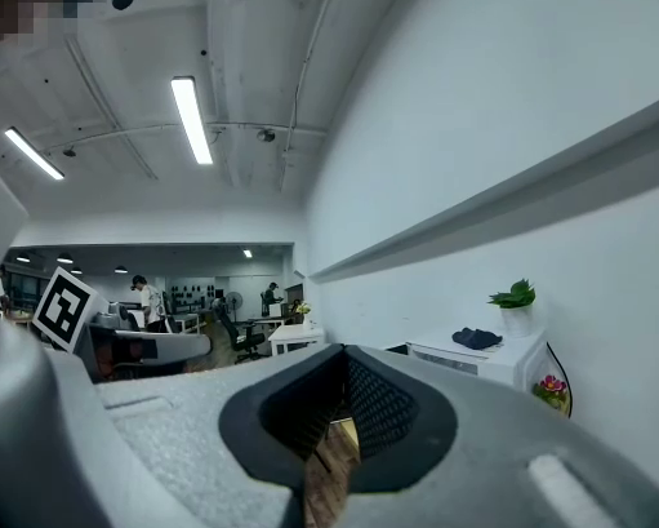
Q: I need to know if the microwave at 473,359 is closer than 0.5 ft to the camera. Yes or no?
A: no
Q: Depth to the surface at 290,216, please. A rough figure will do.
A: It's roughly 11 ft from the lens.
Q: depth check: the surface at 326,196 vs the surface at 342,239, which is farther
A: My answer is the surface at 326,196.
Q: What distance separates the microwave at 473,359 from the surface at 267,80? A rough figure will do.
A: Somewhere around 8 ft.
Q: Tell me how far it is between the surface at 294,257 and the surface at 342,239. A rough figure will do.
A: 6 ft or so.
